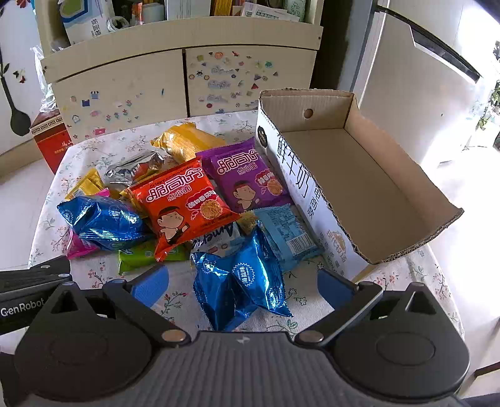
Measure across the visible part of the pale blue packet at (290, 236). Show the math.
True size ~ 6.9 cm
Endpoints: (275, 206), (302, 260)
Size in pixels = sqrt((302 - 275)**2 + (260 - 206)**2) = 60 px
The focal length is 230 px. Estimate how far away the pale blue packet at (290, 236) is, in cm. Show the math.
Distance = focal length * true size / size in pixels = 230 * 6.9 / 60 = 26.4 cm
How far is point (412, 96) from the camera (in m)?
0.388
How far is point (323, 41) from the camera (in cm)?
43.7
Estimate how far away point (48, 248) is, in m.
0.236
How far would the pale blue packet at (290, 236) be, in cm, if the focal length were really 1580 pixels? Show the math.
Distance = focal length * true size / size in pixels = 1580 * 6.9 / 60 = 181.7 cm
